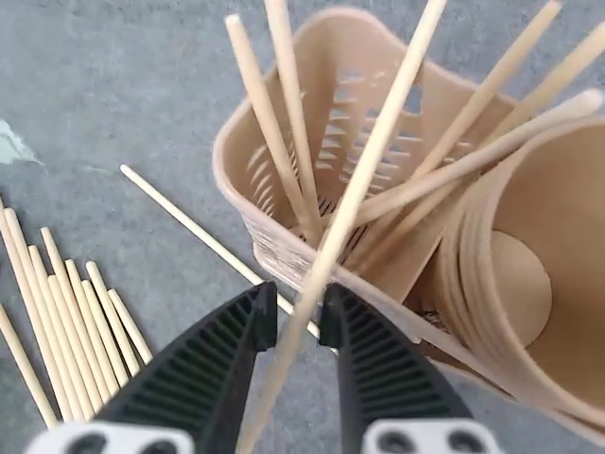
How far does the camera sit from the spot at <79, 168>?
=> The estimated depth of the spot at <79, 168> from the camera is 0.301 m.
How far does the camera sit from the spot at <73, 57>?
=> The estimated depth of the spot at <73, 57> from the camera is 0.322 m.
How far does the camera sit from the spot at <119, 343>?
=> The estimated depth of the spot at <119, 343> from the camera is 0.269 m.
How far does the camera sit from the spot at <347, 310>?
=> The estimated depth of the spot at <347, 310> from the camera is 0.121 m.
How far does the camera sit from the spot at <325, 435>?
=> The estimated depth of the spot at <325, 435> from the camera is 0.262 m.
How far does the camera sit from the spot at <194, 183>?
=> The estimated depth of the spot at <194, 183> from the camera is 0.297 m.
